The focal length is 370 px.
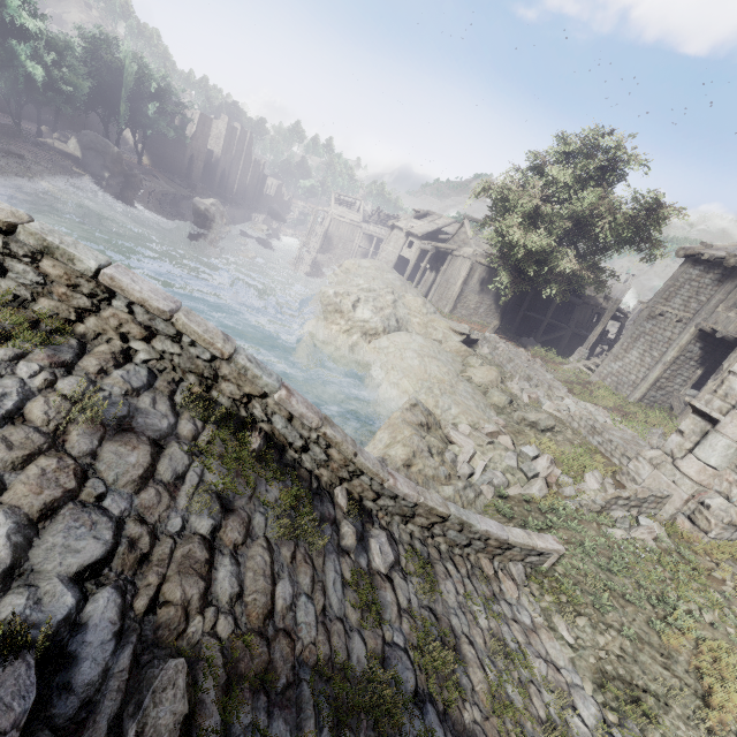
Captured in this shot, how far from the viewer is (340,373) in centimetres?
1656

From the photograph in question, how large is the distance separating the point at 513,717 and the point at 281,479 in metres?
3.98

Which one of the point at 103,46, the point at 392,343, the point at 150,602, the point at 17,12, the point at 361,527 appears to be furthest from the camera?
the point at 103,46

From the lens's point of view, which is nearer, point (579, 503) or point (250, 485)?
point (250, 485)

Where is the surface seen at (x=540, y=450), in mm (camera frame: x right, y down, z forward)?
(5092, 2435, 10898)

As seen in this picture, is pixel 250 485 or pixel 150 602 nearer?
pixel 150 602

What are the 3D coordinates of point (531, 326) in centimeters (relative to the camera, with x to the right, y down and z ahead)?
(1469, -379, 3322)

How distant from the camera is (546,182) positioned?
2409cm

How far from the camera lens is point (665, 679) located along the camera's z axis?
5.75m

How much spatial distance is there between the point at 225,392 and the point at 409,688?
3.72 meters

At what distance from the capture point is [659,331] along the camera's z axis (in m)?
18.0

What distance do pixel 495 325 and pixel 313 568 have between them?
2647 centimetres

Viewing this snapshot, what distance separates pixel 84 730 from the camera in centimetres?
180

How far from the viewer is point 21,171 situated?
22.6m

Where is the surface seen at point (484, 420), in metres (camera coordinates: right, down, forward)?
(3.74, 1.70, 11.92)

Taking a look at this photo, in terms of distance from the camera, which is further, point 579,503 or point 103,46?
point 103,46

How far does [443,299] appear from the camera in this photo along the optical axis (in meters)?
33.2

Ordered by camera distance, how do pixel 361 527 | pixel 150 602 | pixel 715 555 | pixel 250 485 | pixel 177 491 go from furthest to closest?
pixel 715 555 → pixel 361 527 → pixel 250 485 → pixel 177 491 → pixel 150 602

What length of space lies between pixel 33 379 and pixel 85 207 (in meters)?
27.9

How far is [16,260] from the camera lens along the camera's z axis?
3.44 meters

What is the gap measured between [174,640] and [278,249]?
49.8 m

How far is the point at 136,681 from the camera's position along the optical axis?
6.82 ft

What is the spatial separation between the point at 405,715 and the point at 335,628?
105 centimetres
